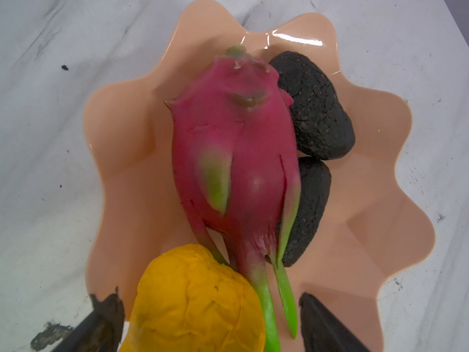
Which side of the blackish bumpy oval fruit at (323, 125), right or left in the camera view, faces away from the dragon fruit at (234, 161)?
Answer:
right
To shift a zoomed-in viewing window from the blackish bumpy oval fruit at (323, 125) over to the dragon fruit at (234, 161), would the window move right or left?
Answer:
left
